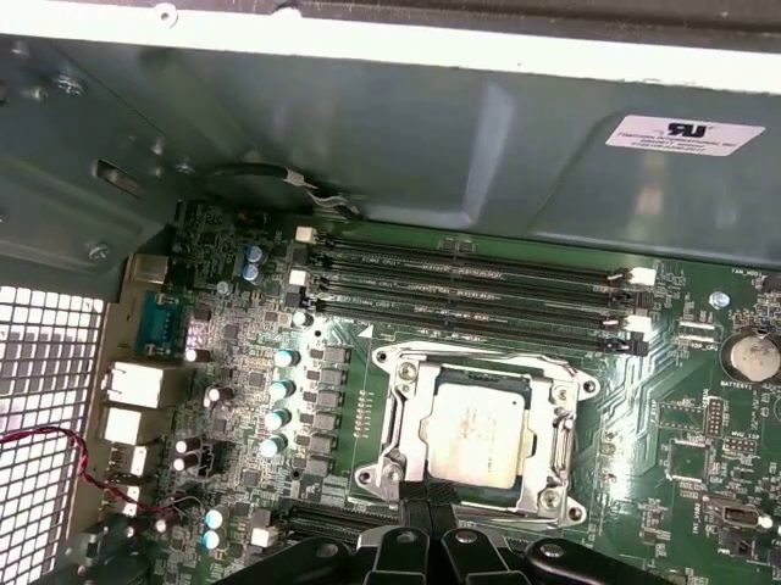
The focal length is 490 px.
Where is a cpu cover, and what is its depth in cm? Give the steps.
Position in the image: (417, 404)
Edge pixels: (384, 422), (572, 444)
Size in the image = sqrt((572 - 384)^2 + (444 - 422)^2) = 189 px
Physical size ≈ 8.2 cm
Depth = focal length * physical size / size in the image = 490 * 8.2 / 189 = 21.3 cm
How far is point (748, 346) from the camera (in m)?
0.206
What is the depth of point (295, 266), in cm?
22.5
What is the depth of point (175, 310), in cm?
23.6
